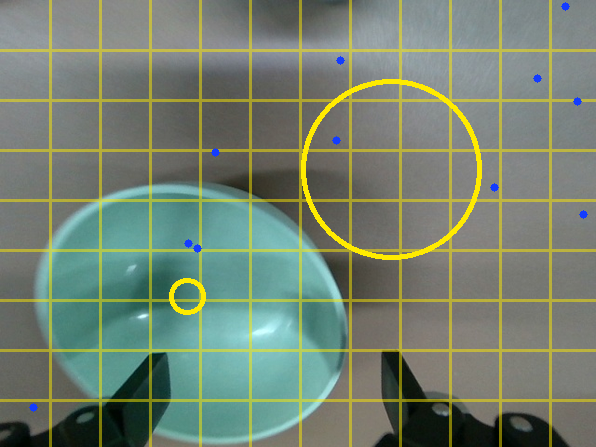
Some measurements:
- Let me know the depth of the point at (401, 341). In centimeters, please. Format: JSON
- {"result_cm": 22.2}
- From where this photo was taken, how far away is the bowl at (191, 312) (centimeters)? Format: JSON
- {"result_cm": 21.4}
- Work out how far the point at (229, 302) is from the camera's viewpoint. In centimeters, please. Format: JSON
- {"result_cm": 21.1}
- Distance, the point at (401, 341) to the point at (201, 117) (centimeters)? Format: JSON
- {"result_cm": 17.4}
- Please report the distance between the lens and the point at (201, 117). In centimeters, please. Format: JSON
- {"result_cm": 18.0}
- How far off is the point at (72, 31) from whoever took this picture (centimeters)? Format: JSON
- {"result_cm": 16.9}
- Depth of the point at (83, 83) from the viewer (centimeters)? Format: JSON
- {"result_cm": 17.7}
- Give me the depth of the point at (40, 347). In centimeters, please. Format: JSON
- {"result_cm": 24.5}
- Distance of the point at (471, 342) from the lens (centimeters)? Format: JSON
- {"result_cm": 22.0}
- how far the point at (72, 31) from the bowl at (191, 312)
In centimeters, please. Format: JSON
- {"result_cm": 15.6}
